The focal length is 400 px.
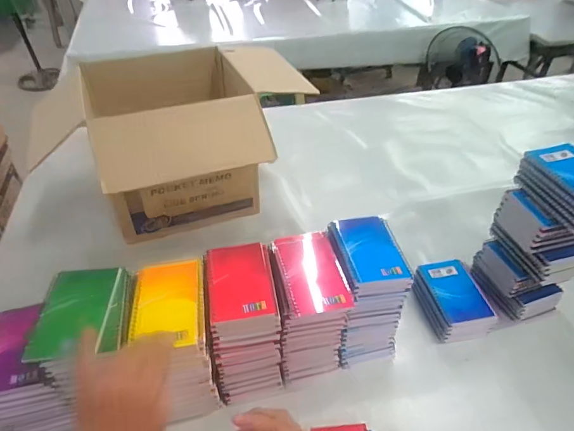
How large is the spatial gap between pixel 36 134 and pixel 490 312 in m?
0.996

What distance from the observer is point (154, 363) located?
0.385 m

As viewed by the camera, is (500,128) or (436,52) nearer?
(500,128)

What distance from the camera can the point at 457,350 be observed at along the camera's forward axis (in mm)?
686

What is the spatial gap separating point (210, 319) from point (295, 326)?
0.159 meters

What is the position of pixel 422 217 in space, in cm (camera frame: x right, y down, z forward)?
(32.0, 0.5, 94.8)

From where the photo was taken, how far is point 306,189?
106.4 cm

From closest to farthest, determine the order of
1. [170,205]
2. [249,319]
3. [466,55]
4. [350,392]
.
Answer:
[249,319]
[350,392]
[170,205]
[466,55]

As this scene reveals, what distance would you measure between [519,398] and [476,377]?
0.066 meters

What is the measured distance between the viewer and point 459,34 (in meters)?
2.142

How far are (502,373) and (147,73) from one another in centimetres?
96.4

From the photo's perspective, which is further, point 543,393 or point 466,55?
point 466,55

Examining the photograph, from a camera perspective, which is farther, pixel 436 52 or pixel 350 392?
pixel 436 52

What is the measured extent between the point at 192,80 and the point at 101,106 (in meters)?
0.227

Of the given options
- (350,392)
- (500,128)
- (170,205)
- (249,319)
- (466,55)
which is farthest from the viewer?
(466,55)

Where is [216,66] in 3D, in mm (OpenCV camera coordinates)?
(-178, -375, 1011)

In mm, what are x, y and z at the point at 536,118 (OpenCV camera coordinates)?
(787, -305, 1266)

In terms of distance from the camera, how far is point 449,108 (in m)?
1.447

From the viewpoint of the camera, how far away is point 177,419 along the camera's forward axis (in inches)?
22.23

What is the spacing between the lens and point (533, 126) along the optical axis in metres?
1.261

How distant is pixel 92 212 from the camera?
982 mm

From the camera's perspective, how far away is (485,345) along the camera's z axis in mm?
681

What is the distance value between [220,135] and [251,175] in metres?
0.166
